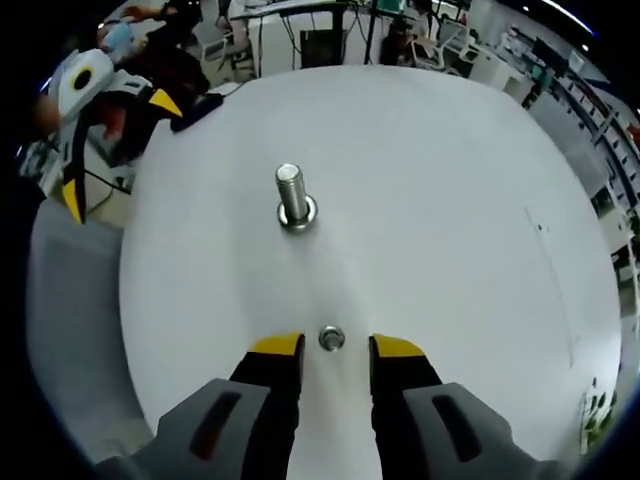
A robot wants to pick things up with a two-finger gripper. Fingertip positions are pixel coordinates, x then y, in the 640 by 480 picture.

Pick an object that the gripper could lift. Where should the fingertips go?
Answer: [[268, 204], [318, 193]]

